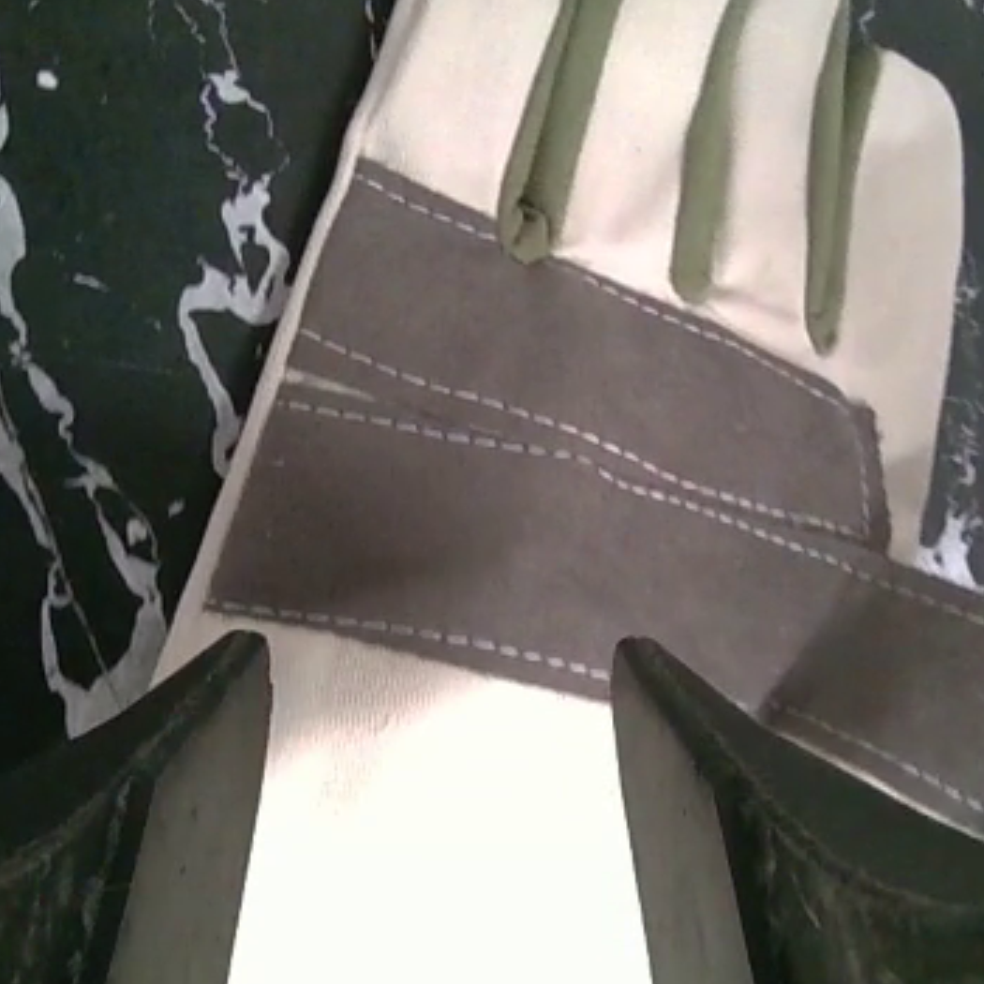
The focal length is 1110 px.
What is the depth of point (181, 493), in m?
0.17
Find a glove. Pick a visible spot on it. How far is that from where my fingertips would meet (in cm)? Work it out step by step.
Where the fingertips would meet: pixel (439, 660), depth ~ 14.9 cm
Glove: pixel (608, 358), depth ~ 19.5 cm
Ahead = object depth - fingertip depth = 19.5 - 14.9 = 4.6 cm
Right of the fingertips ~ 3.0 cm
Down from the fingertips ~ -4.8 cm
Distance = sqrt(ahead**2 + right**2 + down**2) = sqrt(4.6**2 + 3.0**2 + (-4.8)**2) = 7.3 cm
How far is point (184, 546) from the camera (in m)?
0.17
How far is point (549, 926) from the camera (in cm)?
19.5
